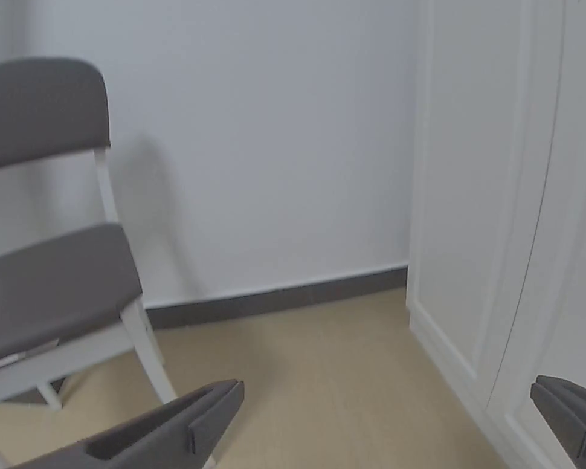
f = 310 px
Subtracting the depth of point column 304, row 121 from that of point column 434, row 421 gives -245 mm.
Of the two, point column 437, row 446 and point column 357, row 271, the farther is point column 357, row 271.
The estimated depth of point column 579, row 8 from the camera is 200 mm.
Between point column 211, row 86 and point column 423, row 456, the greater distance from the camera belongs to point column 211, row 86.
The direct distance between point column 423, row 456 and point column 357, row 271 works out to 614 mm.
